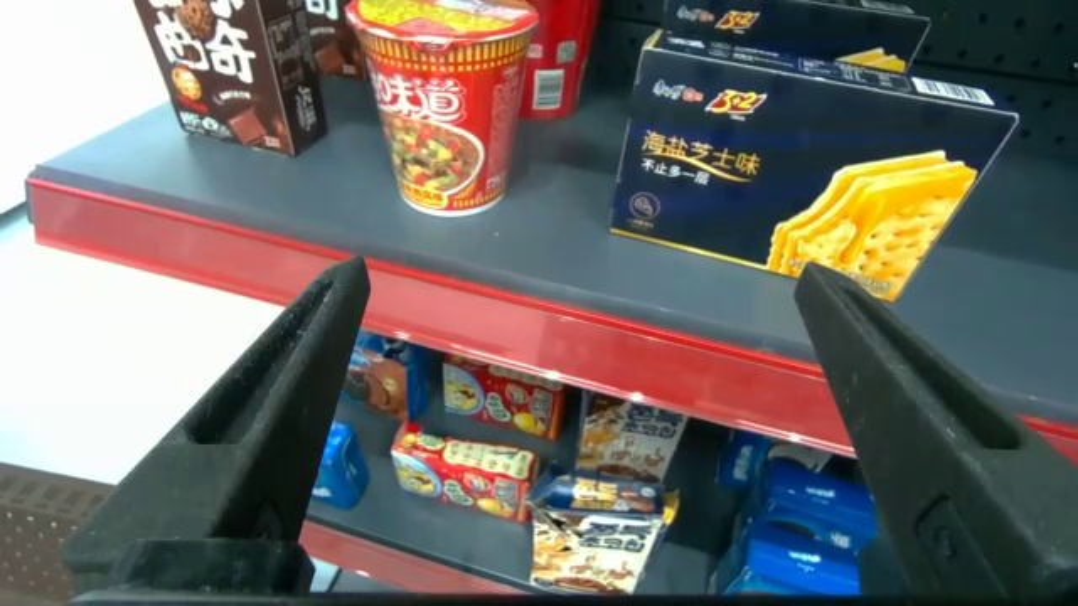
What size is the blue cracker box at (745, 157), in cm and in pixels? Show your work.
Physical size: about 15.8 cm
Edges: (625, 134), (962, 200)
Size in pixels = sqrt((962 - 625)^2 + (200 - 134)^2) = 343 px
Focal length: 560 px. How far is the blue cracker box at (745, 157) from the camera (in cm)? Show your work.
Distance = focal length * physical size / size in pixels = 560 * 15.8 / 343 = 25.8 cm
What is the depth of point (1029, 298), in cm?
31.4
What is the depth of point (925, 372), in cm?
9.4
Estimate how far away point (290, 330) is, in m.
0.102
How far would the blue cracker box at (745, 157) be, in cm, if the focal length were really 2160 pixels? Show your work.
Distance = focal length * physical size / size in pixels = 2160 * 15.8 / 343 = 99.5 cm
